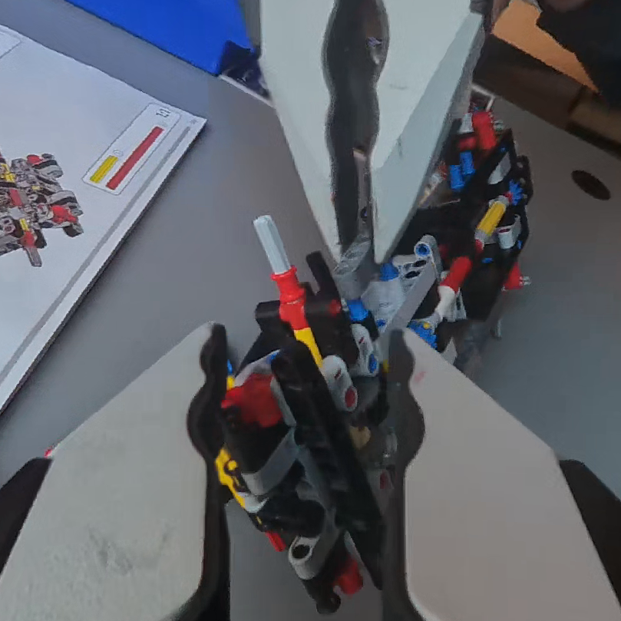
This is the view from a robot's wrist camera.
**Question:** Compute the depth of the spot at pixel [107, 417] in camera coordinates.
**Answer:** Approx. 10.0 cm

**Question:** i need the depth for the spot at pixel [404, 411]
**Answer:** Approx. 10.3 cm

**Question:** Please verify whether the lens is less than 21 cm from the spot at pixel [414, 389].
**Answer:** Yep

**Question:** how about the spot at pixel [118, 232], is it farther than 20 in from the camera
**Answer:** Nope

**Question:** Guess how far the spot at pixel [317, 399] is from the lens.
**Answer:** Approx. 14.3 cm

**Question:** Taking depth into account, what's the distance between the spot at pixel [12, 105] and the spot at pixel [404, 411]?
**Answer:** Approx. 28.2 cm

